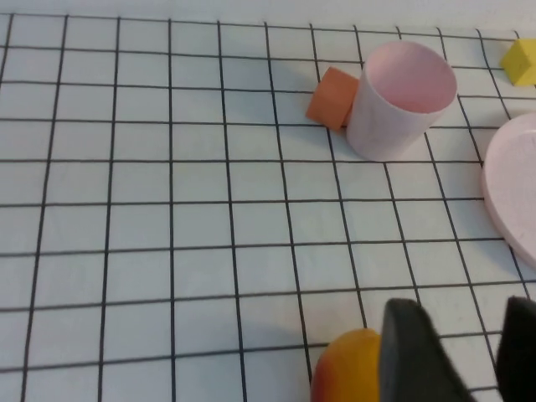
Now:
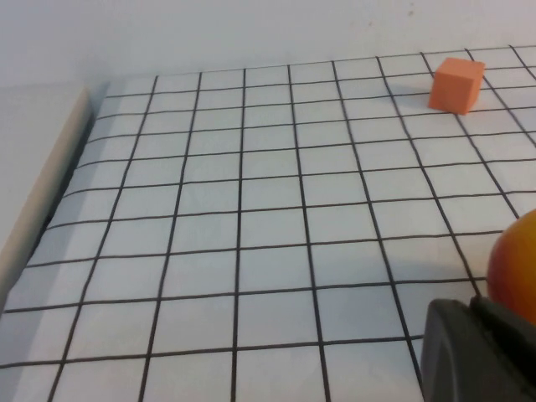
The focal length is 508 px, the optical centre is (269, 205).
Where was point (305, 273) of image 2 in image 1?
[167, 337]
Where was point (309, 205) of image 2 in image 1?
[176, 247]
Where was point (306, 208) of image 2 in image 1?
[174, 250]
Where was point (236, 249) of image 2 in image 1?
[102, 305]
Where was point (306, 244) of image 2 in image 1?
[170, 299]
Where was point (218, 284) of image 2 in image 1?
[83, 348]
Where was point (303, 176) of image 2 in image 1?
[174, 204]
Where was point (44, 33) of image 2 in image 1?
out of view
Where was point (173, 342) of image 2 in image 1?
out of view
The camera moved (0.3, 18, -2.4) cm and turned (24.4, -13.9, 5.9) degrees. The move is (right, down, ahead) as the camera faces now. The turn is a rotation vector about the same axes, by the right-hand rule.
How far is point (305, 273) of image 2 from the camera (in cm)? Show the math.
Match in image 1: (167, 337)
Lens distortion: small
Without the rotation = (167, 337) rotated by (-24.4, 13.9, -5.9) degrees = (314, 617)
Shift in y = 617 - 273 = 344 px
Pixels from centre = 617 - 205 = 412 px
Depth = (focal length * move down - pixels from centre * move ahead) / shift = (508 * 18 - 412 * (-2.4)) / 344 = (9144 - (-988.8)) / 344 = 10132.8 / 344 = 29.5 cm
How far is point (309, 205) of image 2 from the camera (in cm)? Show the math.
Match in image 1: (176, 247)
Lens distortion: small
Without the rotation = (176, 247) rotated by (-24.4, 13.9, -5.9) degrees = (316, 491)
Shift in y = 491 - 205 = 286 px
Pixels from centre = 491 - 205 = 286 px
Depth = (focal length * move down - pixels from centre * move ahead) / shift = (508 * 18 - 286 * (-2.4)) / 286 = (9144 - (-686.4)) / 286 = 9830.4 / 286 = 34.4 cm
